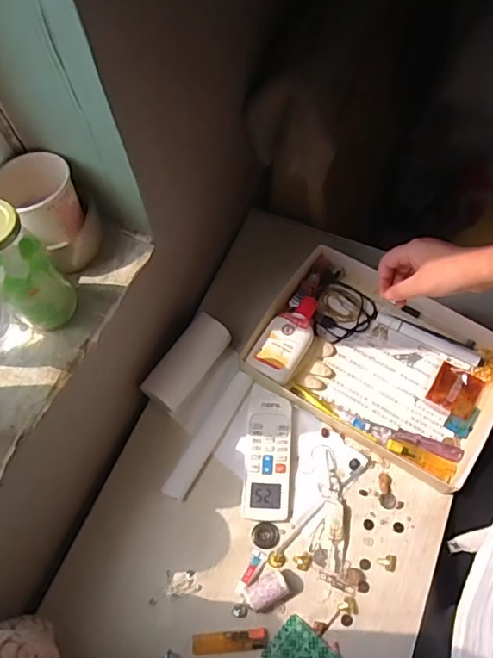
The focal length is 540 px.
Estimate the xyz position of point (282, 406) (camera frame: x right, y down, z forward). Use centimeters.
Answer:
(4.7, 9.9, 67.0)

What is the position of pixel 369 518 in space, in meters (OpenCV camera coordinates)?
(0.147, 0.227, 0.623)

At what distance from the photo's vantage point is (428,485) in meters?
0.634

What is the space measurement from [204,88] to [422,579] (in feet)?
2.209

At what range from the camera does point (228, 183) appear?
2.582 feet

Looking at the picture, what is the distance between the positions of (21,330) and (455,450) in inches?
19.77

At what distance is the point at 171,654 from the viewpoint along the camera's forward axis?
22.33 inches

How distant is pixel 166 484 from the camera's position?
2.120 ft

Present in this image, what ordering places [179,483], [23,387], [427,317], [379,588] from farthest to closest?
[427,317]
[179,483]
[379,588]
[23,387]

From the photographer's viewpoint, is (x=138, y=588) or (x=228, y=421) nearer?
(x=138, y=588)

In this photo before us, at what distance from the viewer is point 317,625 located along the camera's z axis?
0.574m

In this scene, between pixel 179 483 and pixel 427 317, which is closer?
pixel 179 483

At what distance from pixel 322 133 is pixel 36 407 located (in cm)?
44.9

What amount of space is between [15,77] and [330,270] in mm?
449

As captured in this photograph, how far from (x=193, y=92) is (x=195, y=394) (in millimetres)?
404

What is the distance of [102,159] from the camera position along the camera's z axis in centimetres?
50.8

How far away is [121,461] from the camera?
65.2 cm

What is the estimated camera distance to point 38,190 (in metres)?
0.539

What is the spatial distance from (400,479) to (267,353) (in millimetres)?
225

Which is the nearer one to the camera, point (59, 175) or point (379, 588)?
point (59, 175)

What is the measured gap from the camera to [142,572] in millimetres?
607

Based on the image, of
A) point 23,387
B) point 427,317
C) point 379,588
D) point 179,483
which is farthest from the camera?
point 427,317

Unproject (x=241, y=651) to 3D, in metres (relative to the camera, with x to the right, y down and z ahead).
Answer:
(-0.003, 0.346, 0.567)
